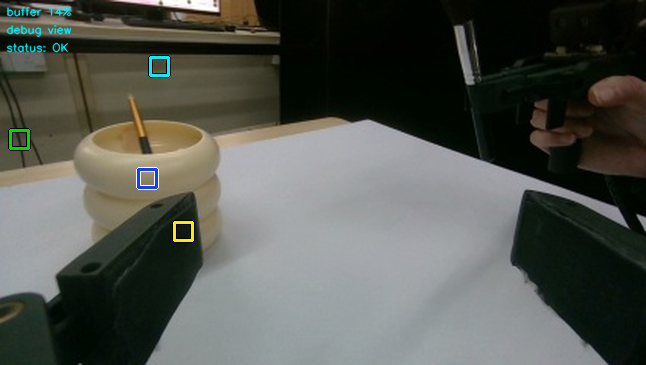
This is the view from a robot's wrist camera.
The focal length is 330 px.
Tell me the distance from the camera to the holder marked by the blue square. 8.9 in.
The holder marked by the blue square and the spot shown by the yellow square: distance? 6.7 in.
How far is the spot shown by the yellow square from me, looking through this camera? 3.1 in.
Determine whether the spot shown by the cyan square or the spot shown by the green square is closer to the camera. The spot shown by the green square.
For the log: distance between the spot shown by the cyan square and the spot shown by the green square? 22.5 in.
